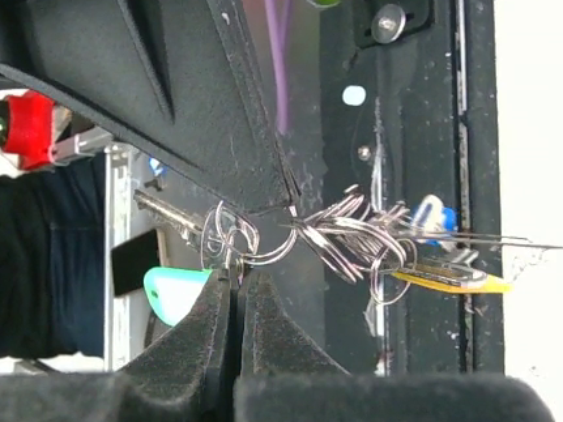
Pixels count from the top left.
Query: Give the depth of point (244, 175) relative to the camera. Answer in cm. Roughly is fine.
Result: Approximately 13 centimetres
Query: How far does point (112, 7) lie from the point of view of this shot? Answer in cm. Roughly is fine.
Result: Approximately 13 centimetres
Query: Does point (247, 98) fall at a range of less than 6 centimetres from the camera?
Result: No
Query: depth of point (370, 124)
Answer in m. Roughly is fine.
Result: Approximately 0.41 metres
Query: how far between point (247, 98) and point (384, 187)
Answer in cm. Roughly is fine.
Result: Approximately 29 centimetres
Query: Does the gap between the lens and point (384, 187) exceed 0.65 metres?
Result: No
